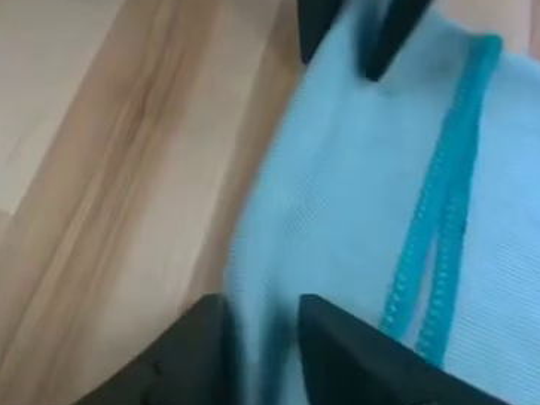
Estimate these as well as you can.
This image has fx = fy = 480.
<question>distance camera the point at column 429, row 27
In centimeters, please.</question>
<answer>Somewhere near 16 cm.</answer>
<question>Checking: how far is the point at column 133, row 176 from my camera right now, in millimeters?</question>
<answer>119 mm.</answer>
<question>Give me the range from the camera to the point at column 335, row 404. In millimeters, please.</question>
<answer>82 mm, roughly.</answer>
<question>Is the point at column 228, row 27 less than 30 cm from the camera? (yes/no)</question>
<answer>Yes.</answer>
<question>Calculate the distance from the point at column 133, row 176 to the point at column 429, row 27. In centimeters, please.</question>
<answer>Roughly 11 cm.</answer>
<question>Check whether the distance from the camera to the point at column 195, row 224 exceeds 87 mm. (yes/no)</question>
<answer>Yes.</answer>
